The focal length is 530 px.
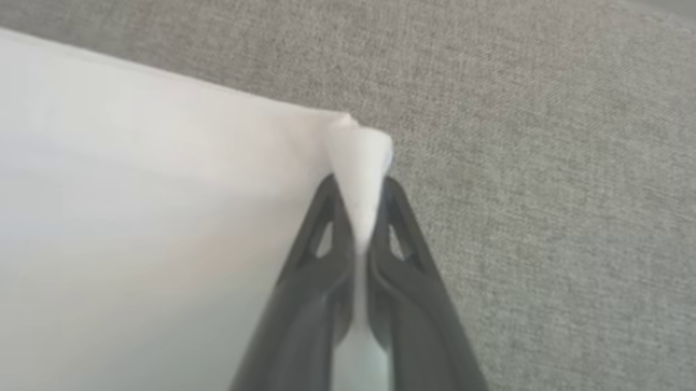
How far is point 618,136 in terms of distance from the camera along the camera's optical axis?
0.135 meters

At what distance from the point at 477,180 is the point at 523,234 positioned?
0.051 feet

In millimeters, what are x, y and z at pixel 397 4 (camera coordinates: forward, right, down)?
(135, 13, -50)

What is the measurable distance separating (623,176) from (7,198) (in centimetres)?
13.9

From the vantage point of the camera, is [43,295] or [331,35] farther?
[331,35]

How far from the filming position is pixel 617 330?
12.2 cm

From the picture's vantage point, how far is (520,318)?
0.118m

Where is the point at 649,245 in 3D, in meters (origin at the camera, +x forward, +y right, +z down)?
(0.128, 0.071, 0.012)

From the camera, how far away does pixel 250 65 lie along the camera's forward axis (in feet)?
0.401

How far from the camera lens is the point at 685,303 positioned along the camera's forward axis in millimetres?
127

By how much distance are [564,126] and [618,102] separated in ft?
0.065

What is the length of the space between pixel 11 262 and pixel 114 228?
20 millimetres

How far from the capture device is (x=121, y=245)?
108 mm

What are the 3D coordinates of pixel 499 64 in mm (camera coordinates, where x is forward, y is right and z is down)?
(135, 39, -34)

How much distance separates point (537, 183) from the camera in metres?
0.126

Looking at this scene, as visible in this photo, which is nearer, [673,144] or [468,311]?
[468,311]

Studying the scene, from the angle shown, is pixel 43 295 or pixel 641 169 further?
pixel 641 169

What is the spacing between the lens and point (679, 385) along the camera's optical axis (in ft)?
0.403

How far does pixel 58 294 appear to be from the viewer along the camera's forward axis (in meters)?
0.104

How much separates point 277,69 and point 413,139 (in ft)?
0.118

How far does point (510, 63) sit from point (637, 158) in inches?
1.56
